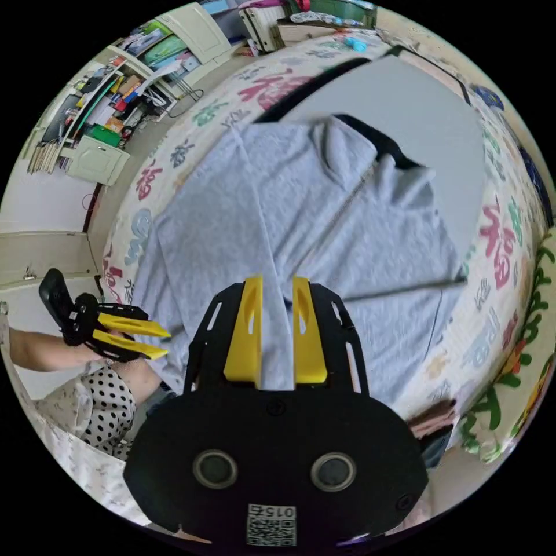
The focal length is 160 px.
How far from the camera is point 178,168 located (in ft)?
0.998

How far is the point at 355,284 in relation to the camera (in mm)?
235

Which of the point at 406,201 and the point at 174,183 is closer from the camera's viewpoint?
the point at 406,201

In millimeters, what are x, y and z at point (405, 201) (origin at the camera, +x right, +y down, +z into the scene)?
(206, -133, 200)

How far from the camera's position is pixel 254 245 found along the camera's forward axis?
0.855ft

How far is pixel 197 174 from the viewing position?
288mm

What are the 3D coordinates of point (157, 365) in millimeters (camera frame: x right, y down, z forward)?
(-339, 229, 342)

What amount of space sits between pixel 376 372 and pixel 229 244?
34.9cm

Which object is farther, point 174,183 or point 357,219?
point 174,183

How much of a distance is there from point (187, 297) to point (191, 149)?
0.369m

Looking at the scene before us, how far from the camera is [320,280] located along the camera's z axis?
0.244 metres

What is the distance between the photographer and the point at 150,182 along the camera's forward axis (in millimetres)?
329

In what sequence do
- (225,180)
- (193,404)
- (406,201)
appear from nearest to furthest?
(193,404)
(406,201)
(225,180)

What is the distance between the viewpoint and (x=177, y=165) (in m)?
0.305

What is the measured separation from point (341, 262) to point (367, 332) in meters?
0.121

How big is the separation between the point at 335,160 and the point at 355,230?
0.395 ft

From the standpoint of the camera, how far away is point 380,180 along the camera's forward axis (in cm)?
20.3

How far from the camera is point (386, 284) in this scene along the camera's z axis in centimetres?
22.6

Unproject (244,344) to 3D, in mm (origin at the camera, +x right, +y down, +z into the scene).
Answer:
(-17, 29, 72)

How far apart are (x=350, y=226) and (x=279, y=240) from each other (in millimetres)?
113

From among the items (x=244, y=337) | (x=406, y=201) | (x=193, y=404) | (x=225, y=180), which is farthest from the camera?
(x=225, y=180)

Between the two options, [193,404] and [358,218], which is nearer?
[193,404]

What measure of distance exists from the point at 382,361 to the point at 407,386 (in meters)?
0.125
